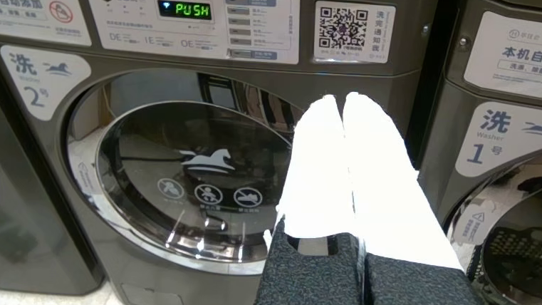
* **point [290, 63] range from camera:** 24.9 inches
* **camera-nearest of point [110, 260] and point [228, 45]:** point [228, 45]
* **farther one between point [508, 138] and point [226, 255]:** point [226, 255]
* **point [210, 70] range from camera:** 26.1 inches
